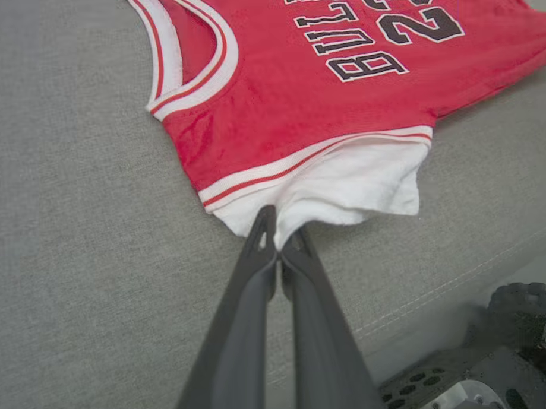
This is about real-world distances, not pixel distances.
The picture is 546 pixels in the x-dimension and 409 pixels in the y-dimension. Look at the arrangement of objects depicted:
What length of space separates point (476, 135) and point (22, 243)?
1.172 ft

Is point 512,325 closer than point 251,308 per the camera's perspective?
No

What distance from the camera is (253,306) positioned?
0.07 m

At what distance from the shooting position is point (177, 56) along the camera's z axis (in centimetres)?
22.6

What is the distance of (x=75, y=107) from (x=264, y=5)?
7.34 inches

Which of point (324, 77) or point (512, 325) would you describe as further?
point (512, 325)

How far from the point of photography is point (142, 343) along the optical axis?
6.78 inches

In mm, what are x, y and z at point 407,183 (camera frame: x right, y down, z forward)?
(78, -12, 169)

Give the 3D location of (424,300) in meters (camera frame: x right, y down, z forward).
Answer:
(0.112, 0.071, 0.217)

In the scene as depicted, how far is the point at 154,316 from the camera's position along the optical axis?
0.18m

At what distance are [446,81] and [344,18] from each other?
11.1 centimetres

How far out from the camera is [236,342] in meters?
0.06

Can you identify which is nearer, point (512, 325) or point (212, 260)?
point (212, 260)

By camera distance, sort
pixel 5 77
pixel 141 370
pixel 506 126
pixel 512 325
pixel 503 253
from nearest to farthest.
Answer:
pixel 141 370 → pixel 5 77 → pixel 503 253 → pixel 506 126 → pixel 512 325

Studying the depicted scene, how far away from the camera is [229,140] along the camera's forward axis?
0.21m

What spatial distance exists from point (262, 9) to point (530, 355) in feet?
1.86

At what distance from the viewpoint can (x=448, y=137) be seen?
0.817 feet

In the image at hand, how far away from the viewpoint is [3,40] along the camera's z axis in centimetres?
21.5

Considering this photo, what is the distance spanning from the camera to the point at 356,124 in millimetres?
222

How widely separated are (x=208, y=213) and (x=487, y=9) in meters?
0.37

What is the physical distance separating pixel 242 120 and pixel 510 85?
25.8cm

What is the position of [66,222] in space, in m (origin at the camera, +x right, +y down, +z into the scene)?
(-0.132, 0.011, 0.180)

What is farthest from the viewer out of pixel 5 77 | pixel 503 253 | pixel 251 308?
pixel 503 253
